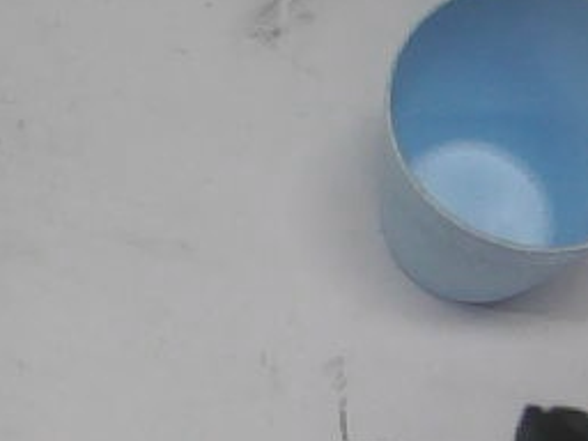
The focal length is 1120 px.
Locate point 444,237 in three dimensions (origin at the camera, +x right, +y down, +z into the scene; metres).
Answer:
(0.039, 0.004, 0.295)

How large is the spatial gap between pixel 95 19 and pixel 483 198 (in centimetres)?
14.4

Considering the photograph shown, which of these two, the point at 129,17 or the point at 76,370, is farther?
the point at 129,17

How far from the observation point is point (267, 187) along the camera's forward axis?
36.5cm

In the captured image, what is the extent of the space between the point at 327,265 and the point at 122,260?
0.065m

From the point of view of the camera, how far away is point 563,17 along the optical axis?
1.032ft

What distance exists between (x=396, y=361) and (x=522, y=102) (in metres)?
0.088

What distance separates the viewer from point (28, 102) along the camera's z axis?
37.0 cm

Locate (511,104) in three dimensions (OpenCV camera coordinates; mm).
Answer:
(67, -36, 350)

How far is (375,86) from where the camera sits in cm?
38.1

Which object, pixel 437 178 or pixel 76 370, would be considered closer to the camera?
pixel 76 370

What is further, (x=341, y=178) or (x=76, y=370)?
(x=341, y=178)

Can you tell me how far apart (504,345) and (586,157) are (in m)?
0.063

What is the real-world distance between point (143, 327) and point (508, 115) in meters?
0.131

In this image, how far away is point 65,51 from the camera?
1.239ft

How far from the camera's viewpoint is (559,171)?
35.9 cm

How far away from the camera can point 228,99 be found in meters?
0.375

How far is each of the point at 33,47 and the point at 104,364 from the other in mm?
113

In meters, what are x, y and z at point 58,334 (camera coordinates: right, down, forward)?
(-0.072, 0.035, 0.343)

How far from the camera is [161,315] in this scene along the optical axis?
0.347m

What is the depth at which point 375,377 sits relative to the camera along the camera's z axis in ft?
1.130
